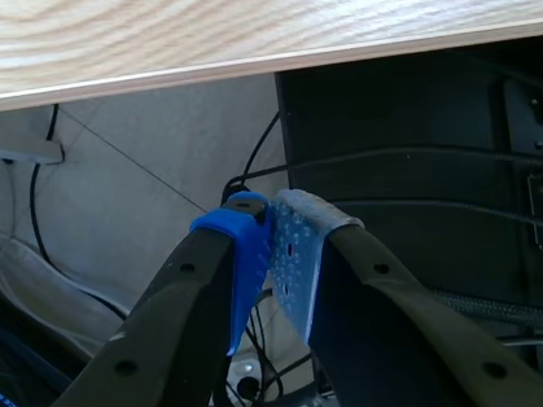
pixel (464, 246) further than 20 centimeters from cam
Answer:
yep
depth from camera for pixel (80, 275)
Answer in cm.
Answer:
88.2
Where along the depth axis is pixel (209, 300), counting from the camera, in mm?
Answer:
88
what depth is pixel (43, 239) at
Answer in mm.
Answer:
874
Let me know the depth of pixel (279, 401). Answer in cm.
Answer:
40.3
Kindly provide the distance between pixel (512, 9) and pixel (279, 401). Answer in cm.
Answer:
33.6
